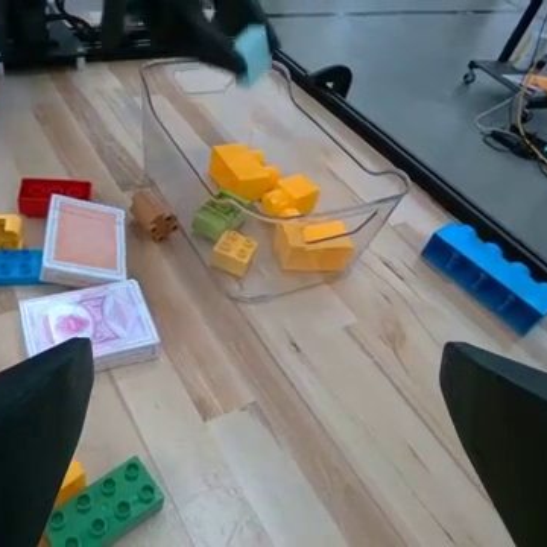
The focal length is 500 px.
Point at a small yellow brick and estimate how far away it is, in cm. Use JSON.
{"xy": [231, 257], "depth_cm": 42.0}
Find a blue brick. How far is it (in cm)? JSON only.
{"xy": [521, 298], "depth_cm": 46.1}
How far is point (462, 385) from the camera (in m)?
0.100
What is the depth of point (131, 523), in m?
0.283
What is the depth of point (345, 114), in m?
0.702
